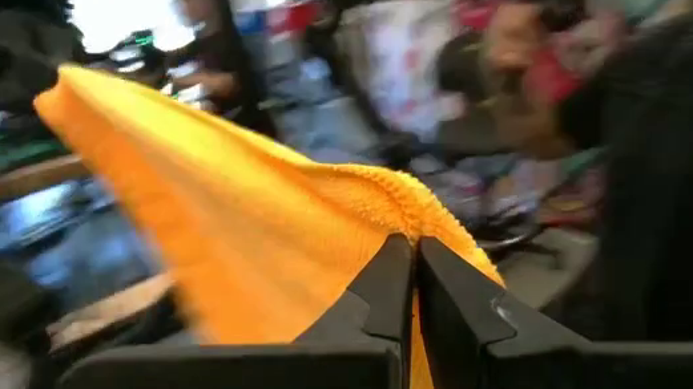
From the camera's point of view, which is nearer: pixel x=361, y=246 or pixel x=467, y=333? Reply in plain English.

Pixel x=361, y=246 and pixel x=467, y=333 differ in depth, and the closer of them is pixel x=467, y=333.

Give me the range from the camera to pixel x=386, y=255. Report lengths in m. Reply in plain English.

The z-distance from the camera to pixel x=386, y=255 is 0.093 m.

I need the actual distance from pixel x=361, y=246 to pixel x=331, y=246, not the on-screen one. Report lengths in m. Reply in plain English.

A string stretched from pixel x=361, y=246 to pixel x=331, y=246 would measure 0.009 m.

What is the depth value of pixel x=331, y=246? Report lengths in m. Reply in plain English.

From the look of it, pixel x=331, y=246 is 0.127 m from the camera.

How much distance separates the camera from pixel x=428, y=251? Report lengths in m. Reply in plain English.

The distance between the camera and pixel x=428, y=251 comes out to 0.094 m.

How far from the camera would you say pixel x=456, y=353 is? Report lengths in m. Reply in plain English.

The camera depth at pixel x=456, y=353 is 0.069 m.

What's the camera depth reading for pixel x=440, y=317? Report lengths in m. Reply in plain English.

From where the picture was taken, pixel x=440, y=317 is about 0.079 m away.

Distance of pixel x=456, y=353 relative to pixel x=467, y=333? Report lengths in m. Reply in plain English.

Between pixel x=467, y=333 and pixel x=456, y=353, the distance is 0.008 m.

